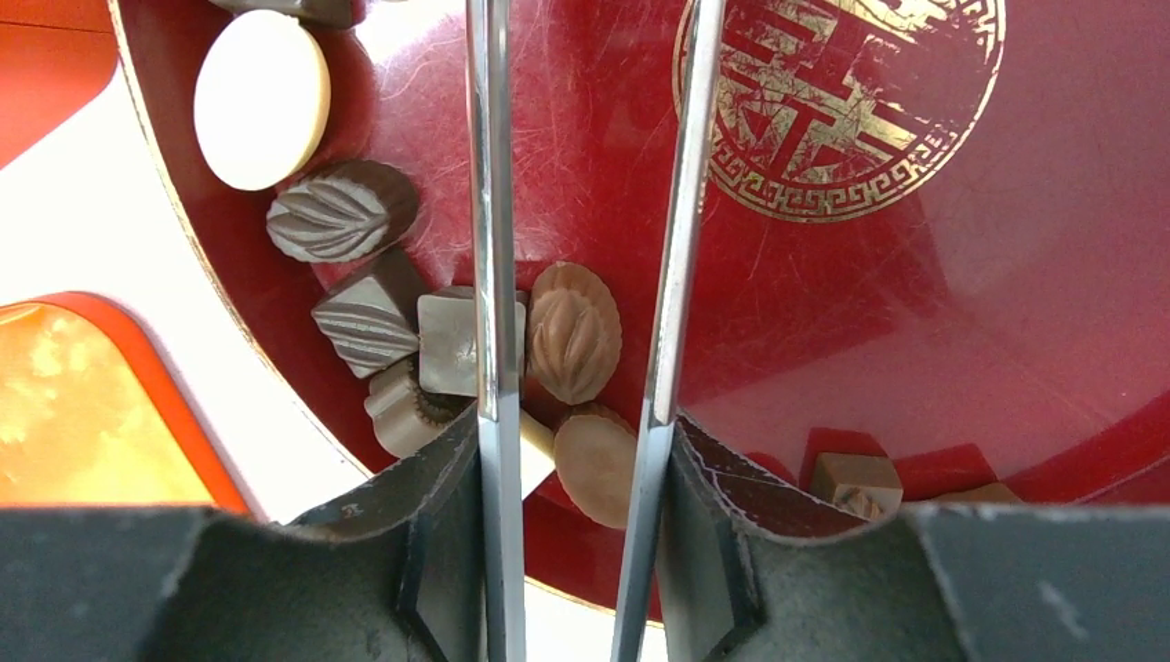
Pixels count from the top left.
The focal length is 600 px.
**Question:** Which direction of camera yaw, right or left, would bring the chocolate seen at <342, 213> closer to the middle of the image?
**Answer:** left

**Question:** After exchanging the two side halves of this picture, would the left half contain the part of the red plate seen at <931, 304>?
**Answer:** yes

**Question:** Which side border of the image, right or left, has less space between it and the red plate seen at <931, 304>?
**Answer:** right

